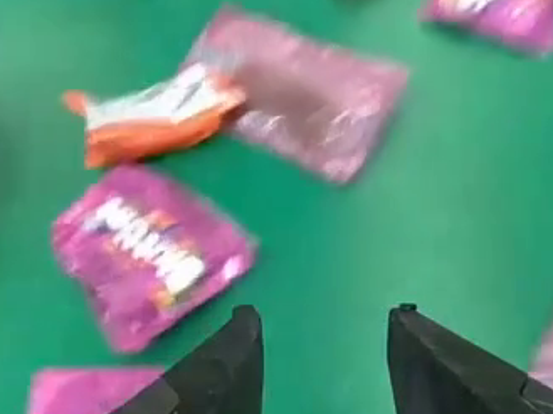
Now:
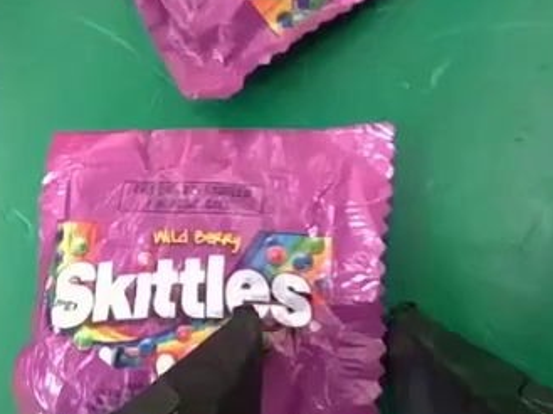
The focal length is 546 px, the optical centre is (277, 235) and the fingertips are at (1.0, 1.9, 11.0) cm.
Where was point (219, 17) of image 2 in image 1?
[134, 307]
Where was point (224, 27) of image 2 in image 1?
[136, 313]
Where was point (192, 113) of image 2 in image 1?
[119, 361]
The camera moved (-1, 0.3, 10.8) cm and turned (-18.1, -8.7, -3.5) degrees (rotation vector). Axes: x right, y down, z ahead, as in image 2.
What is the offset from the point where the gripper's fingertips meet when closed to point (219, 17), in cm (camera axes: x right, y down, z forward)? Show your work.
In image 1: (134, 307)
Lens distortion: small
Corrected for the turn = (134, 307) rotated by (18.1, 8.7, 3.5) degrees = (221, 127)
Parallax in y = 127 − 17 = 110 px
Pixels from centre = 127 − 235 = -108 px
Depth = (focal length × move down − pixels from centre × move ahead) / parallax = (546 × 0.3 − (-108) × 10.8) / 110 = (163.8 − (-1166.4)) / 110 = 1330.2 / 110 = 12.1 cm
Right of the camera = (x − centre x) × depth / focal length = (219 − 277) × 12.1 / 546 = -1.3 cm
Down from the camera = (y − centre y) × depth / focal length = (17 − 235) × 12.1 / 546 = -4.8 cm
From the fingertips = (right, down, depth) − fingertips = (-1.3, -4.8, 12.1) − (1.0, 1.9, 11.0) = (-2.3, -6.7, 1.1) cm
Between the fingers? no
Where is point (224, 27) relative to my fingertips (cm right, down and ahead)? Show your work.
In image 1: (136, 313)
Lens distortion: small
Corrected for the turn = (136, 313) rotated by (18.1, 8.7, 3.5) degrees = (223, 133)
Parallax in y = 133 − 27 = 106 px
Pixels from centre = 133 − 235 = -102 px
Depth = (focal length × move down − pixels from centre × move ahead) / parallax = (546 × 0.3 − (-102) × 10.8) / 106 = (163.8 − (-1101.6)) / 106 = 1265.4 / 106 = 11.9 cm
Right of the camera = (x − centre x) × depth / focal length = (224 − 277) × 11.9 / 546 = -1.2 cm
Down from the camera = (y − centre y) × depth / focal length = (27 − 235) × 11.9 / 546 = -4.5 cm
From the fingertips = (right, down, depth) − fingertips = (-1.2, -4.5, 11.9) − (1.0, 1.9, 11.0) = (-2.2, -6.4, 0.9) cm
Between the fingers? no
